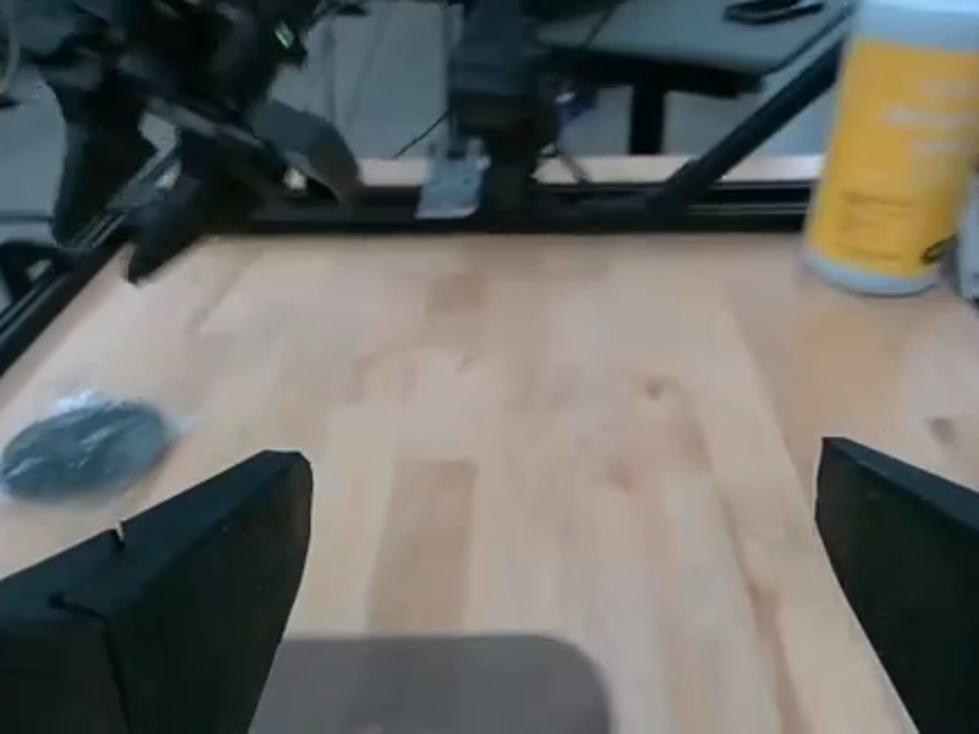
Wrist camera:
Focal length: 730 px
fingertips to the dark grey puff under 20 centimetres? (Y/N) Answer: N
